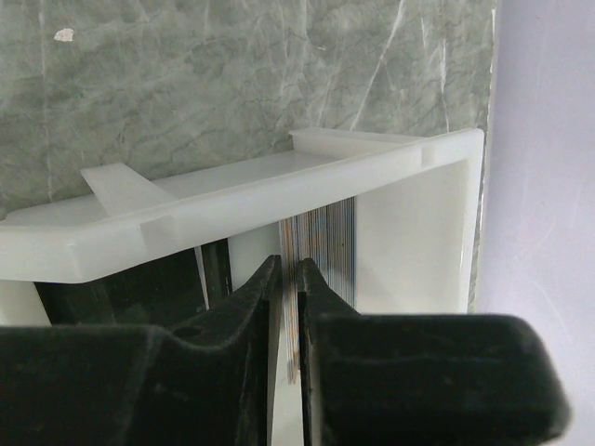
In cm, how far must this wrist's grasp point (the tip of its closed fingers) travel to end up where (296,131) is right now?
6.8

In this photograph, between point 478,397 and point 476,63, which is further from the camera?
point 476,63

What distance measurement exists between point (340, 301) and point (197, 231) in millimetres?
40

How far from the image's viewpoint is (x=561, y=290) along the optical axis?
0.34 m

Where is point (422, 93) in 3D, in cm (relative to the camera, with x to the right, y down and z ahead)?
(7.5, -8.0, 23.0)

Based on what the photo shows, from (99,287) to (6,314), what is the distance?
0.096 feet

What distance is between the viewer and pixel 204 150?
0.518ft

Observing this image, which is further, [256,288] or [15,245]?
[256,288]

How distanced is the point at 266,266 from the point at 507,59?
0.30m

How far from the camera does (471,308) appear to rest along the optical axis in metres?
0.39

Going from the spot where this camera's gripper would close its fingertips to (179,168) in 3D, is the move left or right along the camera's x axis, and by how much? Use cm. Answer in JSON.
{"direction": "left", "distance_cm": 5.0}

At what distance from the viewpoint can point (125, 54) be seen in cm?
13.2

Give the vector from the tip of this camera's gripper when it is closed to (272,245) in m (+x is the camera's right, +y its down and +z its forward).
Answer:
(-0.013, -0.004, 0.036)

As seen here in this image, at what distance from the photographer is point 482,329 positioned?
1.33 inches

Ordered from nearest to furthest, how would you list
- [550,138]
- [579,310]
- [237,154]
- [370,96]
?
[237,154] < [370,96] < [550,138] < [579,310]

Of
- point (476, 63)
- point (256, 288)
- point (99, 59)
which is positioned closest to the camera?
point (256, 288)

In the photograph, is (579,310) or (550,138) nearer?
(550,138)

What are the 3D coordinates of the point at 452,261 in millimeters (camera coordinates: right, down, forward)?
(68, 19, 167)

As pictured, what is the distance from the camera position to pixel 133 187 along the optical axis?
11.5cm

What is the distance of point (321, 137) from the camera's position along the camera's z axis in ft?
0.54

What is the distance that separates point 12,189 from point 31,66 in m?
0.04

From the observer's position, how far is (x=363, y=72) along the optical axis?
0.650ft

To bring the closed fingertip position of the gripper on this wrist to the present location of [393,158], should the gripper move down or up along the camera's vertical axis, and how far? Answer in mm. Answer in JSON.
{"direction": "up", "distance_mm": 37}

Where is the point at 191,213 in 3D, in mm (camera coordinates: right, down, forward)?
(-27, -2, 87)

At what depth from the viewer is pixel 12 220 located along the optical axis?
0.12 metres

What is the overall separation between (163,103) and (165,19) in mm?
31

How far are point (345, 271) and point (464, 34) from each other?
6.93 inches
